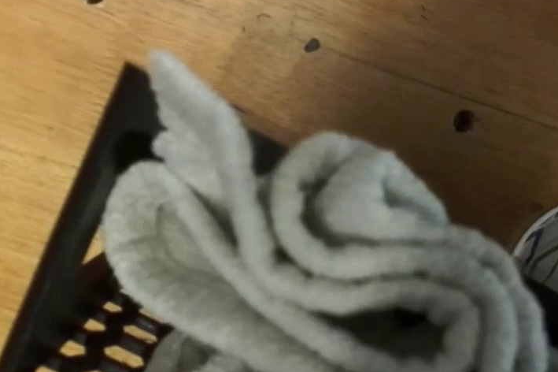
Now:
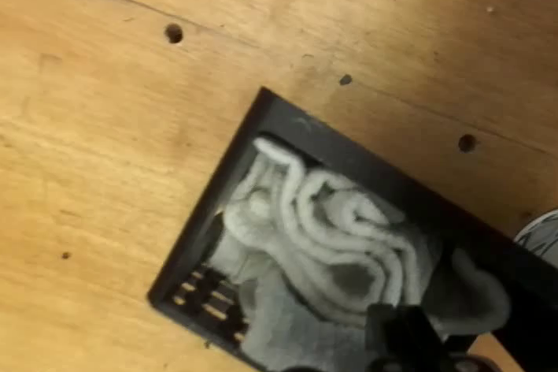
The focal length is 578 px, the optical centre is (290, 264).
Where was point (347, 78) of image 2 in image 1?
[314, 43]
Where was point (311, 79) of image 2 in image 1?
[269, 46]
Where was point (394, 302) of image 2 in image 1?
moved
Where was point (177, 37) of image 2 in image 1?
out of view
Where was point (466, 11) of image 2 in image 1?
out of view
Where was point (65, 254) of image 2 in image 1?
out of view
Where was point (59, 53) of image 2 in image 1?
out of view
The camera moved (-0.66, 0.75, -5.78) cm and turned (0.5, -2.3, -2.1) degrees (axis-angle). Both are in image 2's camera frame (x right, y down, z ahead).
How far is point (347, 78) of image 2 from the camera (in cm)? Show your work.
In image 1: (314, 43)
Lens distortion: small
Without the rotation = (314, 43) rotated by (-0.5, 2.3, 2.1) degrees = (345, 50)
Parallax in y = 50 − 78 = -28 px
Pixels from centre = 50 − 264 = -214 px
Depth = (focal length × move down − pixels from centre × move ahead) ÷ parallax = (578 × 0.75 − (-214) × (-5.78)) ÷ (-28) = (433.5 − 1236.92) ÷ (-28) = -803.42 ÷ (-28) = 28.7 cm
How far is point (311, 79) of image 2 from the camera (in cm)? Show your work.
In image 1: (269, 46)
Lens distortion: small
Without the rotation = (269, 46) rotated by (-0.5, 2.3, 2.1) degrees = (300, 52)
Parallax in y = 52 − 79 = -27 px
Pixels from centre = 52 − 264 = -212 px
Depth = (focal length × move down − pixels from centre × move ahead) ÷ parallax = (578 × 0.75 − (-212) × (-5.78)) ÷ (-27) = (433.5 − 1225.36) ÷ (-27) = -791.86 ÷ (-27) = 29.3 cm
